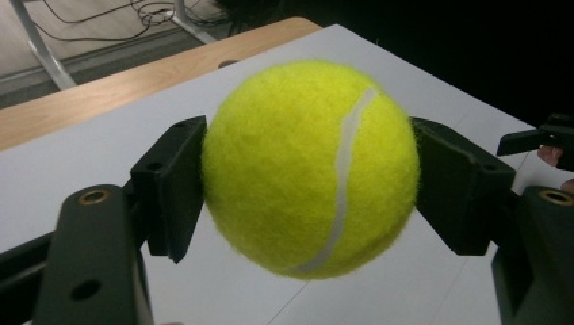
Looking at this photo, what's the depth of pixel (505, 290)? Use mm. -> 67
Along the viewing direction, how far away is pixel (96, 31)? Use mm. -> 1738
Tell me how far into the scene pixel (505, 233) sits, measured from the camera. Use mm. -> 71
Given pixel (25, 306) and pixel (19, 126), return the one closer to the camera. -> pixel (25, 306)
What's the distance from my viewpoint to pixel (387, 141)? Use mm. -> 63
